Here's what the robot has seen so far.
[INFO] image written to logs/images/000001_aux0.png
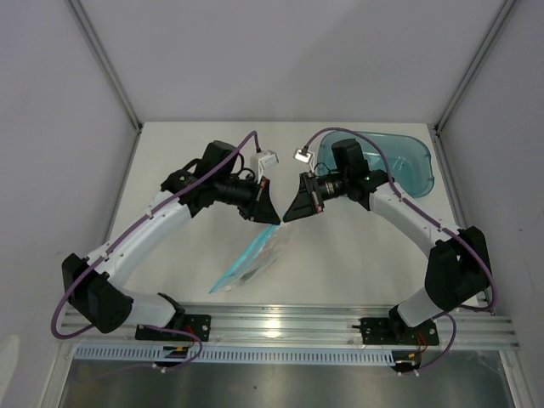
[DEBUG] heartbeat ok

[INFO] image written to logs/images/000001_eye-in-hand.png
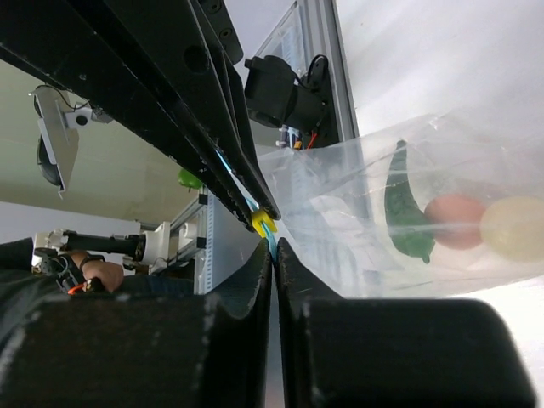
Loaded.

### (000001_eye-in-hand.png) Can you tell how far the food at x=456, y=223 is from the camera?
12.6 inches

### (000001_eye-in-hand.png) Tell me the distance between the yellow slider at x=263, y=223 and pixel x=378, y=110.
13.3 inches

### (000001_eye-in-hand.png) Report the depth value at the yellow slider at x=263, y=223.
6.7 inches

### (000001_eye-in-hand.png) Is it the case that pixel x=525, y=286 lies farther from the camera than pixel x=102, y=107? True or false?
True

